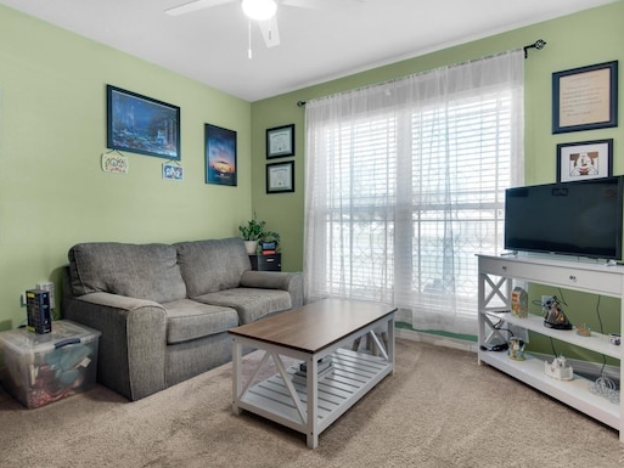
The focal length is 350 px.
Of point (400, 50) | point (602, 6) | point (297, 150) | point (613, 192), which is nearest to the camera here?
point (613, 192)

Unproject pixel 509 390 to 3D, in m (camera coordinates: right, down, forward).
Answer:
(1.28, 1.02, 2.30)

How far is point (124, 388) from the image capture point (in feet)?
7.20

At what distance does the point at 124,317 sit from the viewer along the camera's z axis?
2150mm

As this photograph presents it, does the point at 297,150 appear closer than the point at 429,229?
No

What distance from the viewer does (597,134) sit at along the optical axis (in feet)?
8.34

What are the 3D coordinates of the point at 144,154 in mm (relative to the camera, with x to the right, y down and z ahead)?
(-1603, -755, 3313)

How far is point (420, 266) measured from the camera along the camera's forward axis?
322 centimetres

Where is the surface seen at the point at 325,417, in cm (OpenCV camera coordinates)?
(7, 95, 181)

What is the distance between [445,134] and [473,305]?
1.50 meters

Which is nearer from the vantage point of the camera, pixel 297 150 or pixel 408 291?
pixel 408 291

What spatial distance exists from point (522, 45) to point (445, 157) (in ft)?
3.33

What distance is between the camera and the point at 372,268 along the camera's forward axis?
11.5 ft

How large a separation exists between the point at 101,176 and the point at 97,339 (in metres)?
1.45

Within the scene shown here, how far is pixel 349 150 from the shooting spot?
11.9 ft

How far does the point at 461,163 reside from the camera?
303cm

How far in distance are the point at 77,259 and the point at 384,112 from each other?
2957 millimetres

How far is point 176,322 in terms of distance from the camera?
93.3 inches

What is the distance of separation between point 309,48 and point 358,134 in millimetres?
937

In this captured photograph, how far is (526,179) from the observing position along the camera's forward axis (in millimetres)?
2801

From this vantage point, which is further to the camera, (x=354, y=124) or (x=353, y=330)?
(x=354, y=124)

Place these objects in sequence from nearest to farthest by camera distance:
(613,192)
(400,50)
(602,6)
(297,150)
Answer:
(613,192) → (602,6) → (400,50) → (297,150)

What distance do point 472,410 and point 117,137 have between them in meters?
3.45
